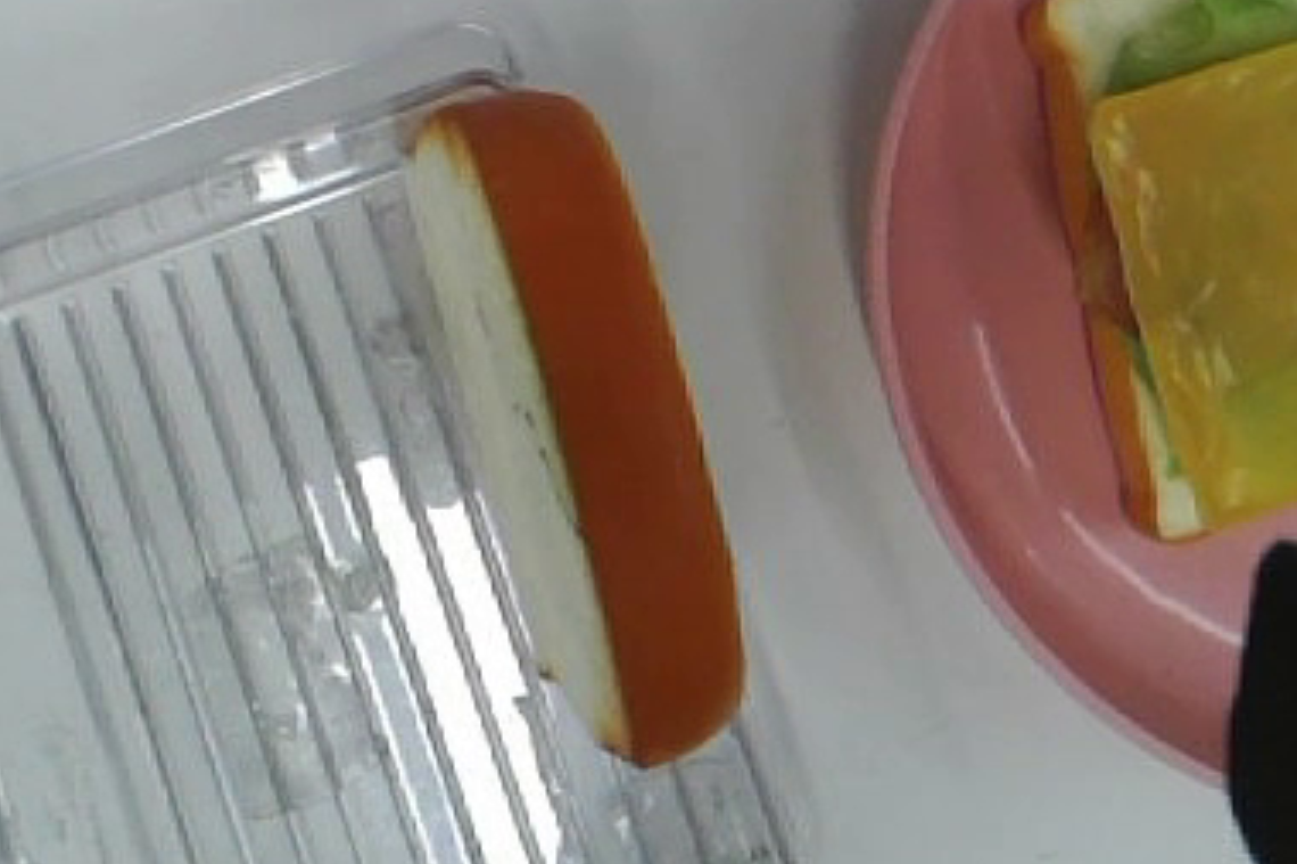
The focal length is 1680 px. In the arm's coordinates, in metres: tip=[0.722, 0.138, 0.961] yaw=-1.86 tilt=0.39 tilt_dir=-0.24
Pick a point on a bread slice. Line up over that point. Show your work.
Bread slice: at (554, 322)
Going straight down, the gripper lands at: (556, 500)
Gap right in the picture ≈ -0.001 m
Gap up in the picture ≈ 0.023 m
Picture right, in the arm's axes = (cos(yaw), sin(yaw)) = (cos(-1.86), sin(-1.86)) = (-0.285, -0.958)
Picture up, in the arm's axes = (-sin(yaw), cos(yaw)) = (0.958, -0.285)
Move = gap right × picture right + gap up × picture up = -0.001 × (-0.285, -0.958) + 0.023 × (0.958, -0.285) = (0.022, -0.006) m
New position = tip + move = (0.722, 0.138) + (0.022, -0.006) = (0.744, 0.132) m
Distance to move = √(0.022² + (-0.006)²) = 0.023 m
Lined up to begin with (within 0.02 m)? 0.023 ≥ 0.02, so no
